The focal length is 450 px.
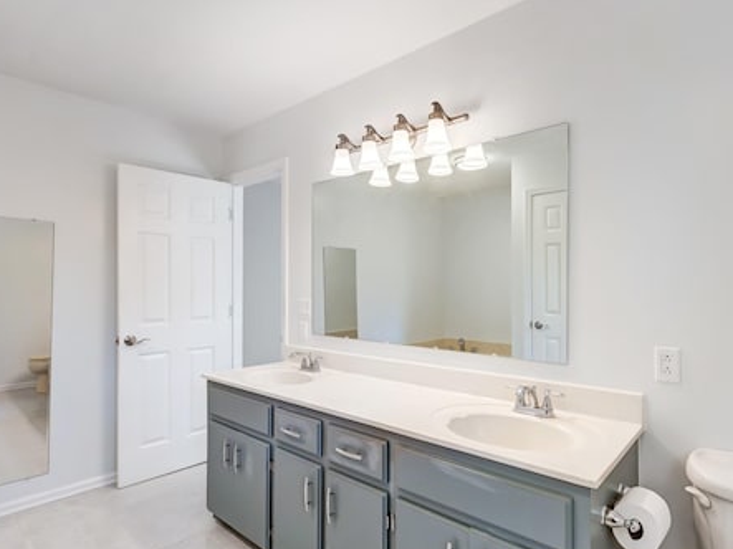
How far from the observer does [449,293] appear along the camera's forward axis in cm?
203

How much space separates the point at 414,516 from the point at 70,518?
7.14ft

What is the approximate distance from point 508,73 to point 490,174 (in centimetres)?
41

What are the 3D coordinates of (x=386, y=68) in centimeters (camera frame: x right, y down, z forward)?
(11, -105, 233)

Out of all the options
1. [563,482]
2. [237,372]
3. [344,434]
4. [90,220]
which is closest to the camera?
[563,482]

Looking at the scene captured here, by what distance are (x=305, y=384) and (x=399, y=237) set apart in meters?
0.86

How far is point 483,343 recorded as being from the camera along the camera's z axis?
1.89 meters

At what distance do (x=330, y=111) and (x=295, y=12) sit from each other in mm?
723

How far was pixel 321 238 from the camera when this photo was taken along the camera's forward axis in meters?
2.68

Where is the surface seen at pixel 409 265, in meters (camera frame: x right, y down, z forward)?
(0.22, -0.04, 2.23)

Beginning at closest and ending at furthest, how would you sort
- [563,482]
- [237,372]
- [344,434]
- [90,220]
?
1. [563,482]
2. [344,434]
3. [237,372]
4. [90,220]

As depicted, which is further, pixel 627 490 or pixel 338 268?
pixel 338 268

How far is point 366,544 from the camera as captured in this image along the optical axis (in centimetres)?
160

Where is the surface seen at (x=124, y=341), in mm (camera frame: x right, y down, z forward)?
(-1508, 427, 2984)

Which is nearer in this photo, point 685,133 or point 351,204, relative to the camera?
point 685,133

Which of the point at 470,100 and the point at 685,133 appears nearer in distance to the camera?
the point at 685,133

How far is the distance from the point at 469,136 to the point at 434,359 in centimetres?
102

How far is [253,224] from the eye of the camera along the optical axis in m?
4.19

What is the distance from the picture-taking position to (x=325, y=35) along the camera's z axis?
83.1 inches

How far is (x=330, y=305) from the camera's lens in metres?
2.64

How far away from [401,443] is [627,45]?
156 cm

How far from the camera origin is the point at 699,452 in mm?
1284

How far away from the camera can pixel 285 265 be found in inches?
116
